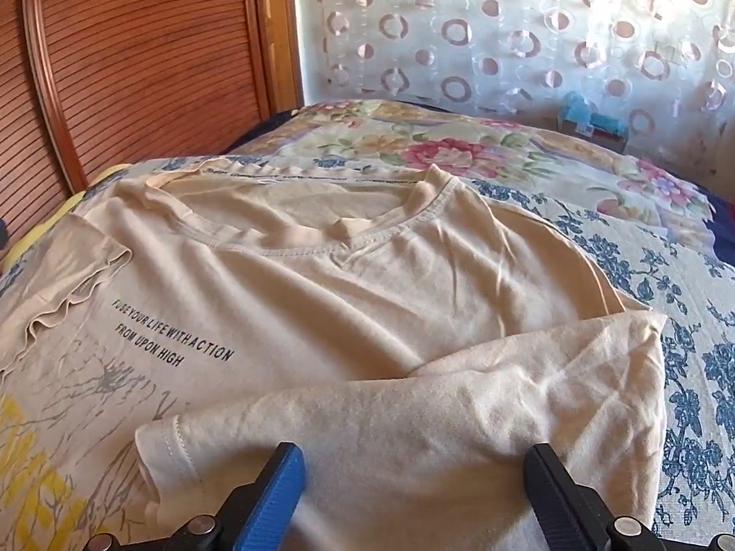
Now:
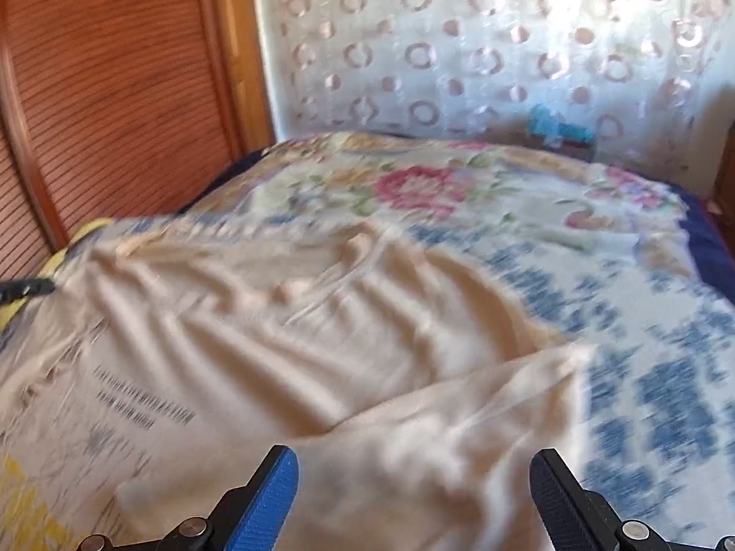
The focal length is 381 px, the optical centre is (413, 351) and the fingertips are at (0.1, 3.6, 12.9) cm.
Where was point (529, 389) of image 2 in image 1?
[614, 349]
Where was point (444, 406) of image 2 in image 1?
[528, 359]
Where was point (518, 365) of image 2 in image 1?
[603, 323]
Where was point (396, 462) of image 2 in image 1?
[484, 415]
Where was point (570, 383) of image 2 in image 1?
[651, 347]
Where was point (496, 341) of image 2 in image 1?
[575, 298]
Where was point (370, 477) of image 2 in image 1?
[456, 430]
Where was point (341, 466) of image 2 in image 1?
[419, 416]
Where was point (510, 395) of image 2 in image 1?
[596, 354]
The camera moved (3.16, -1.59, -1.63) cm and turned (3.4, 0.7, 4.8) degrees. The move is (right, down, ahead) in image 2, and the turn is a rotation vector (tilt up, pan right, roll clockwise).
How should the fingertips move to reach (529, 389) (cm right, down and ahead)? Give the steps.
In image 1: (614, 349)
Lens distortion: too large to triangulate
Depth ≈ 16.4 cm
Right of the camera ≈ 5.2 cm
Down from the camera ≈ 1.7 cm
Offset = (right, down, depth) − fingertips = (5.2, 1.7, 16.4) − (0.1, 3.6, 12.9) = (5.1, -1.9, 3.5) cm
If I closed now, would that point be between the fingertips? no
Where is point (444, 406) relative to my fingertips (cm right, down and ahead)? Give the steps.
In image 1: (528, 359)
Lens distortion: small
With the camera's turn undone = (528, 359) rotated by (-3.4, -0.7, -4.8) degrees = (524, 372)
Disparity in x = 524 − 444 = 80 px
Pixels from centre = 524 − 413 = 111 px
Depth = (focal length × move right − pixels from centre × move ahead) ÷ disparity = (381 × 3.16 − 111 × (-1.63)) ÷ 80 = (1203.96 − (-180.93)) ÷ 80 = 1384.89 ÷ 80 = 17.3 cm
Right of the camera = (x − centre x) × depth ÷ focal length = (444 − 413) × 17.3 ÷ 381 = 1.4 cm
Down from the camera = (y − centre y) × depth ÷ focal length = (406 − 351) × 17.3 ÷ 381 = 2.5 cm
Offset = (right, down, depth) − fingertips = (1.4, 2.5, 17.3) − (0.1, 3.6, 12.9) = (1.3, -1.1, 4.4) cm
If I closed now, would that point be between the fingertips? no
